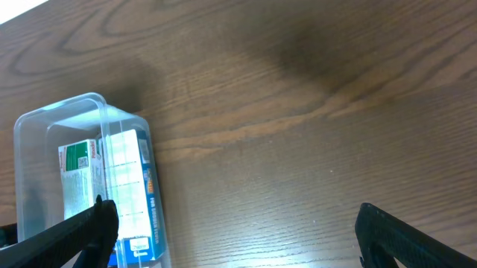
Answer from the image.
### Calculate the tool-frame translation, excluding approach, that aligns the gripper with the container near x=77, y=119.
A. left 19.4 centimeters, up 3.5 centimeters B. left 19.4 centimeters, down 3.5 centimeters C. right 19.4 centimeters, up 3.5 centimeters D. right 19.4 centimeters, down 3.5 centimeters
B.

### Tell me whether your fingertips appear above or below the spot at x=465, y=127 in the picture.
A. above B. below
B.

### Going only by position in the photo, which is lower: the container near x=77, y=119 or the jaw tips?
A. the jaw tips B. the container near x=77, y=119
A.

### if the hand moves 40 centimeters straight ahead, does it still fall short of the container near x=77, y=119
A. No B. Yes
A.

